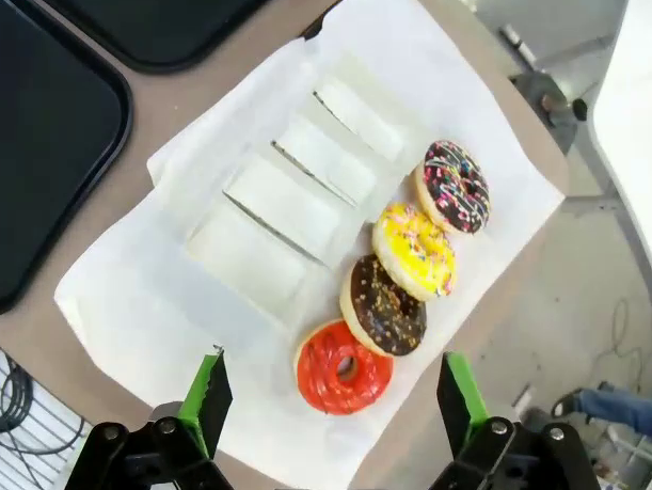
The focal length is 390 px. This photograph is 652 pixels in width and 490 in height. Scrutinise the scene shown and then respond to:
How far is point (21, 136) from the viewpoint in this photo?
0.27 m

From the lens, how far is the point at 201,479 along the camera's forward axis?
72mm

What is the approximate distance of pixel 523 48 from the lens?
1.53m

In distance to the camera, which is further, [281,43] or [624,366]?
[624,366]

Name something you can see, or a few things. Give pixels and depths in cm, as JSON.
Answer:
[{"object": "paper boxes", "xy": [265, 207], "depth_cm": 31.8}]

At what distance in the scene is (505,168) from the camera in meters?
0.39

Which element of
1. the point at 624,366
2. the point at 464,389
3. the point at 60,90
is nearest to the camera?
the point at 464,389

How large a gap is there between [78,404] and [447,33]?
55.4 cm

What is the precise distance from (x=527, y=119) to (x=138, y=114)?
447mm

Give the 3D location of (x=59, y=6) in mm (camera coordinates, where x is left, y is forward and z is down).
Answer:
(268, 267, -242)

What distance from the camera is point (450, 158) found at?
33.5cm

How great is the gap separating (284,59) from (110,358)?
0.29 metres

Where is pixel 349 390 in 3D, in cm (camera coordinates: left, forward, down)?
(-2.1, 33.3, 13.1)

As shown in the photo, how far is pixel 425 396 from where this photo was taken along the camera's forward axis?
1.332 ft

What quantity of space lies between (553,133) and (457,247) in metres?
1.01

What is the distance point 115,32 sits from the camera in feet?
0.95

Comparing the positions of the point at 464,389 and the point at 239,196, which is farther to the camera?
the point at 239,196

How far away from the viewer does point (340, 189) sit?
344mm
